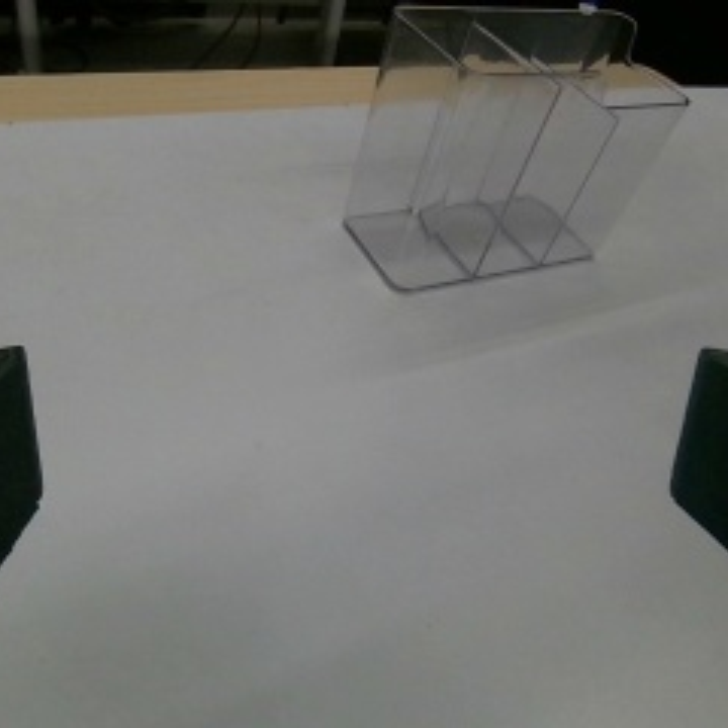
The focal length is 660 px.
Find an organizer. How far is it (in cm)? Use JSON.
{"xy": [520, 125], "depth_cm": 25.5}
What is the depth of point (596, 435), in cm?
25.9
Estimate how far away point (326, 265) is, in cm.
30.2
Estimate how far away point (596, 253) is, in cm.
35.0
